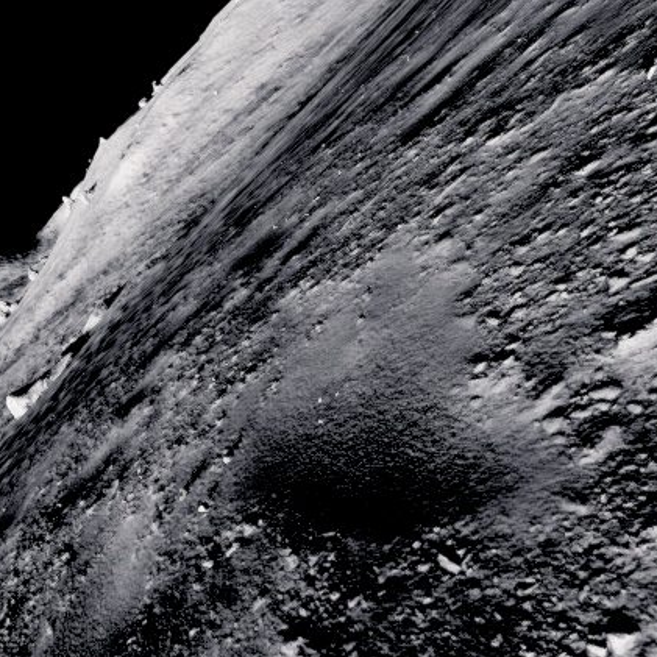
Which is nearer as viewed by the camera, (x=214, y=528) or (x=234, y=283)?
(x=214, y=528)

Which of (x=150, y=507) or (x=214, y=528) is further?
(x=150, y=507)

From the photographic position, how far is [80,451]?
204 inches

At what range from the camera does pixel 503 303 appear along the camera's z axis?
1.53 metres

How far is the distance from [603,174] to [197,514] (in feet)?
6.65

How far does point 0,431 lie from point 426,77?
3313 centimetres

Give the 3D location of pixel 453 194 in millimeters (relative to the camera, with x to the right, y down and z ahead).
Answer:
(610, -648, 2419)

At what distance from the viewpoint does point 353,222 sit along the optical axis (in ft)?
11.1

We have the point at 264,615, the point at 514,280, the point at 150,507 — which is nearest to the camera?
the point at 264,615

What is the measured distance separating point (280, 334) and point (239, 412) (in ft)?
1.85

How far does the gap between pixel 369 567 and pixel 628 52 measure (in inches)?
88.0

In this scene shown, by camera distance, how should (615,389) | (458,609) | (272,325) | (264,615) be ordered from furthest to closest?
(272,325) > (264,615) > (615,389) > (458,609)

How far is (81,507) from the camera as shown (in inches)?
144

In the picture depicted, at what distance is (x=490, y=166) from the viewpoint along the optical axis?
2.31 meters

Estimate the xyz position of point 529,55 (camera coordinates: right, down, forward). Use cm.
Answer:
(120, -162, 298)

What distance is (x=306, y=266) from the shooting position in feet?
11.6

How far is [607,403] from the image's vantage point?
3.34ft

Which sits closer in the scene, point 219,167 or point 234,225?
point 234,225

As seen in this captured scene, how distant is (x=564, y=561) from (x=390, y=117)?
4.68 m

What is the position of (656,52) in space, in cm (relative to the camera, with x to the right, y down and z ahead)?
(125, -105, 187)

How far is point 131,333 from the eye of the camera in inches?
384

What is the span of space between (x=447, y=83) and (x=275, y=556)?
3.87m

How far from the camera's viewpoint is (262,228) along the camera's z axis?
20.2ft
